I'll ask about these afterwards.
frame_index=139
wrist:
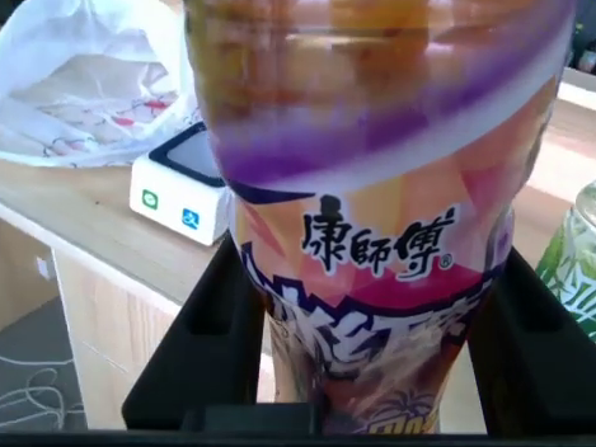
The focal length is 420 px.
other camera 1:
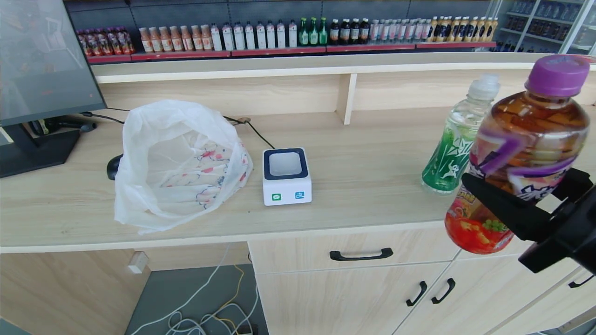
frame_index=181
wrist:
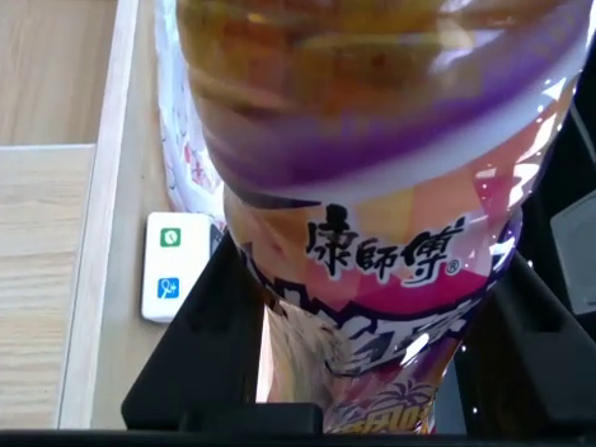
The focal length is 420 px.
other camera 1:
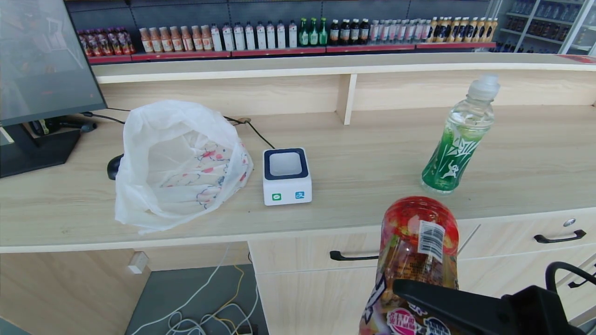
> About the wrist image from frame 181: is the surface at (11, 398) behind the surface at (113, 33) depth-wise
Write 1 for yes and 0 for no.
0
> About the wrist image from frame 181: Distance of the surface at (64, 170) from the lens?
33.8cm.
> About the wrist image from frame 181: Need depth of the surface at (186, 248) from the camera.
38.2cm.
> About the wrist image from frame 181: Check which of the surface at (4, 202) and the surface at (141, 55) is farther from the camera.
The surface at (141, 55).
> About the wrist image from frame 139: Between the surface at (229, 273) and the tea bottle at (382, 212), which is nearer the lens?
The tea bottle at (382, 212).
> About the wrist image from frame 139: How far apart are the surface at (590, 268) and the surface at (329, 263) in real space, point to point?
21.4cm.
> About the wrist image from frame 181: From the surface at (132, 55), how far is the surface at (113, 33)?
3.3cm.
